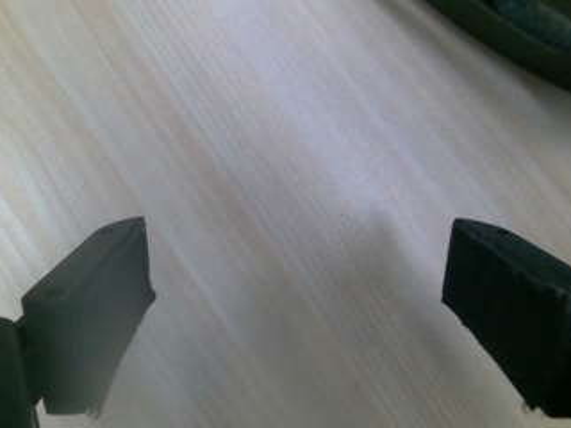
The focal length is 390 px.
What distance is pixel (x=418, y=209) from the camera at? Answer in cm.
Pixel (x=418, y=209) appears at a camera distance of 13.5 centimetres.

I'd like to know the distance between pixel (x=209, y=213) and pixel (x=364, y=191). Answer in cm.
The distance from pixel (x=209, y=213) to pixel (x=364, y=191) is 5.4 centimetres.

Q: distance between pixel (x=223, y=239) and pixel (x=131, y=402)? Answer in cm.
The straight-line distance between pixel (x=223, y=239) and pixel (x=131, y=402) is 6.8 centimetres.

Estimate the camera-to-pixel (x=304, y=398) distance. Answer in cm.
The estimated depth of pixel (x=304, y=398) from the camera is 13.7 centimetres.

